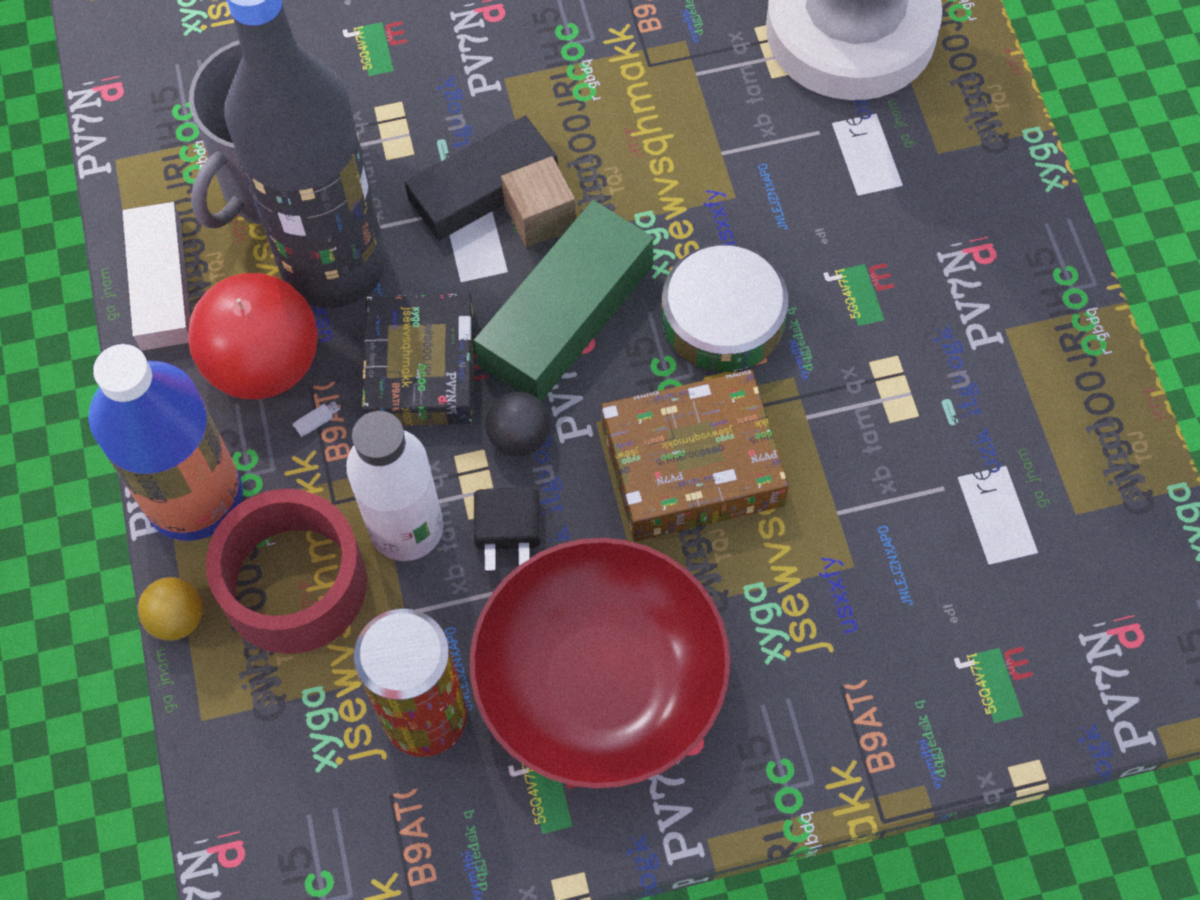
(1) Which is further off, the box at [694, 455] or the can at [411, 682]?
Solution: The box
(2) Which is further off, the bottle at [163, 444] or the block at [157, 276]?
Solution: The block
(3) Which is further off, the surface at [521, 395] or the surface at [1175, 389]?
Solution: The surface at [1175, 389]
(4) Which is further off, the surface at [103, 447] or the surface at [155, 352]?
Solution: The surface at [155, 352]
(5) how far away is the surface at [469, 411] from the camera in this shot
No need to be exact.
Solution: Around 1.19 meters
